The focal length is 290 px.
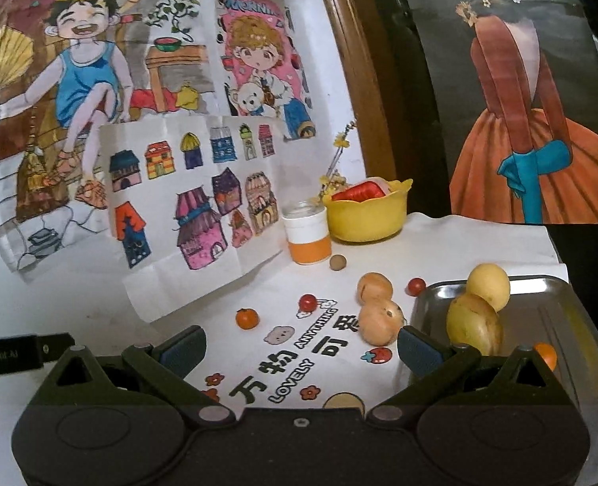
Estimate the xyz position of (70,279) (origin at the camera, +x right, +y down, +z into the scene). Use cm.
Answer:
(-26.5, 3.9, 26.7)

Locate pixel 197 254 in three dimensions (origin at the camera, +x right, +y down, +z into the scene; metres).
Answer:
(-0.145, 0.015, 0.406)

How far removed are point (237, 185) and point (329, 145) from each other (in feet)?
1.102

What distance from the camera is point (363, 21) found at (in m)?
0.586

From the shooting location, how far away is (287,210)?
0.549m

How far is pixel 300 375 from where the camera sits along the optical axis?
27.3 cm

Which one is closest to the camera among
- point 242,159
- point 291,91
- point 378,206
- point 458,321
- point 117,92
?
point 458,321

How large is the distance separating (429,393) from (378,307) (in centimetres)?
23.0

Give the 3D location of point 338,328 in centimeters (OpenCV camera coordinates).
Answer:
(4.7, 10.1, 34.0)

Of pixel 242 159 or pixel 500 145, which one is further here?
pixel 500 145

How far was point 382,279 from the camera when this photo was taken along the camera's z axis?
0.355 m

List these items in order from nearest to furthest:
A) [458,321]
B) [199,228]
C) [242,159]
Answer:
1. [458,321]
2. [199,228]
3. [242,159]

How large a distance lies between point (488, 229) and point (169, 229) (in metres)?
0.576

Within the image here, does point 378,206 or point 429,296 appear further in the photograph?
point 378,206

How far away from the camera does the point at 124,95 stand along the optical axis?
306 mm

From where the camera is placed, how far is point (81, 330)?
0.273m

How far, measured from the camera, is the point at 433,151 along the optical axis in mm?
796

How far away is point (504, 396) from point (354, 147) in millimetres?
725

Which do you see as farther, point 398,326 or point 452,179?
point 452,179

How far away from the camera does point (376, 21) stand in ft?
2.173

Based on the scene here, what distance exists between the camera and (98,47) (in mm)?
256

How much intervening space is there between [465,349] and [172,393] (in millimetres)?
86

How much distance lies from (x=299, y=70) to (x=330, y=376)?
632mm
